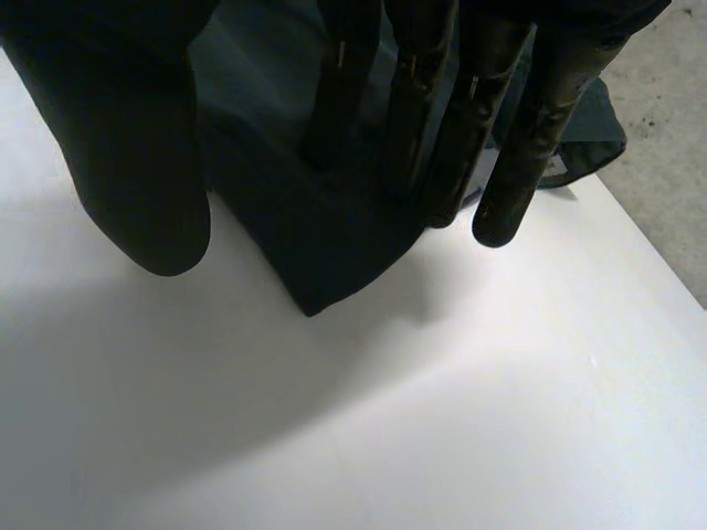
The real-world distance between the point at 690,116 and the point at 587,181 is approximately 12.5 cm.
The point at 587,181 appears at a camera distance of 50.7 cm.
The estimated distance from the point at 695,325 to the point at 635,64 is 30.6 cm.
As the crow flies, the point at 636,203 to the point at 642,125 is 9.3 cm.
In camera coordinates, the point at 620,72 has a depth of 52.1 cm.
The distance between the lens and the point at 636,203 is 52.4 cm.
